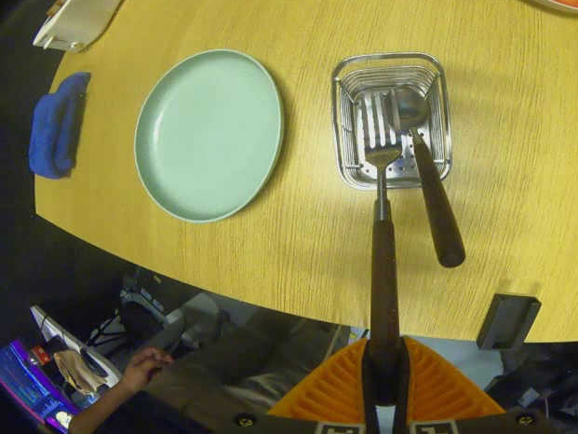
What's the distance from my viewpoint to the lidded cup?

not visible

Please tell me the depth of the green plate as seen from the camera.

approximately 34.0cm

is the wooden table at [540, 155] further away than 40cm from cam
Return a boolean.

false

